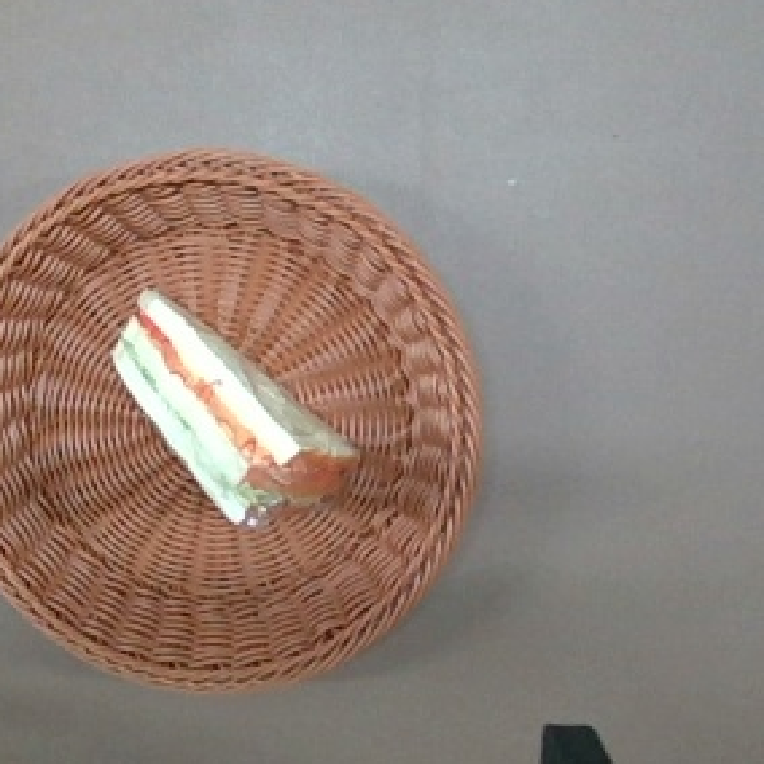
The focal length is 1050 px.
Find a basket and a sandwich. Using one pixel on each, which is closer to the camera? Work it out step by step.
Basket: pixel (30, 528), depth ≈ 59.8 cm
Sandwich: pixel (232, 415), depth ≈ 50.5 cm
Compare the depths: 50.5 < 59.8
Answer: sandwich
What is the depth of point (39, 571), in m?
0.59
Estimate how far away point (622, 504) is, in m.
0.61
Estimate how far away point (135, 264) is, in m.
0.59
